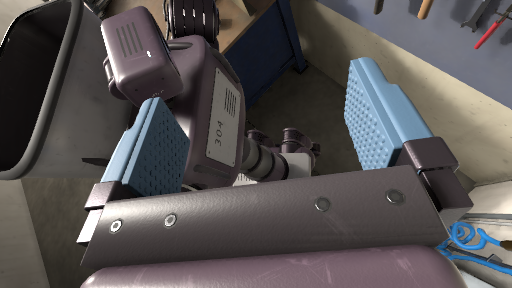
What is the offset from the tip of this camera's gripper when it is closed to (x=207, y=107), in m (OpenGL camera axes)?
(-0.098, 0.053, -0.340)

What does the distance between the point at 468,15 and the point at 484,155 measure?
2.674 ft

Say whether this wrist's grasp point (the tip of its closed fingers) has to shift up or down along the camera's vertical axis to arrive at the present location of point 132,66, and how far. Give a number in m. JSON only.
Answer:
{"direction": "up", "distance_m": 0.082}

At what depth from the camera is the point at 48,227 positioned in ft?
8.38

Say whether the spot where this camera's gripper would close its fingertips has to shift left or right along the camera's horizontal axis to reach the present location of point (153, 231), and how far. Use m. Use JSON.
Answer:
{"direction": "left", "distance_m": 0.030}

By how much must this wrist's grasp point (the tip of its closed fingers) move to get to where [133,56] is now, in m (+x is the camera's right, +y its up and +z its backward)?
(-0.167, 0.098, -0.189)

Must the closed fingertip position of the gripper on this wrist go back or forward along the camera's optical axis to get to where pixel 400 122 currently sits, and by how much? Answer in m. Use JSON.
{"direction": "back", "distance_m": 0.050}

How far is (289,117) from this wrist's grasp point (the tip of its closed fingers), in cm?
183.6

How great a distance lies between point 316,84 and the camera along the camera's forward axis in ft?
6.33

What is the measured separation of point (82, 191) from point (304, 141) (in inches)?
98.14

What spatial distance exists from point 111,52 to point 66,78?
130mm

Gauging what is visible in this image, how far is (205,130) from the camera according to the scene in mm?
461

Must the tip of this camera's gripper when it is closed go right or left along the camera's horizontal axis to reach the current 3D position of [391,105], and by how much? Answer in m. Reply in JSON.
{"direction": "right", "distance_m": 0.048}

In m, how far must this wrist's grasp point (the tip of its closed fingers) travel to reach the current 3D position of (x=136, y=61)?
0.26

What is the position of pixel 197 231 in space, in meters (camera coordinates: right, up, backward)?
(-0.016, -0.024, -0.064)

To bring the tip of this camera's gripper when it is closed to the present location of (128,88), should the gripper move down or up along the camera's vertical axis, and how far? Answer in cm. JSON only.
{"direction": "up", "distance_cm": 5.4}

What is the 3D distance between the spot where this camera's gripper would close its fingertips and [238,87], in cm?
51.2

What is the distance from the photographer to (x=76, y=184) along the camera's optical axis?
258.2cm

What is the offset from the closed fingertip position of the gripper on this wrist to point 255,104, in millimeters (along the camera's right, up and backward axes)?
(-5, 329, -1947)

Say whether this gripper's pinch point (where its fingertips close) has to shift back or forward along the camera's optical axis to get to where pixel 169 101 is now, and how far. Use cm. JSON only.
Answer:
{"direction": "forward", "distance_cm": 31.6}
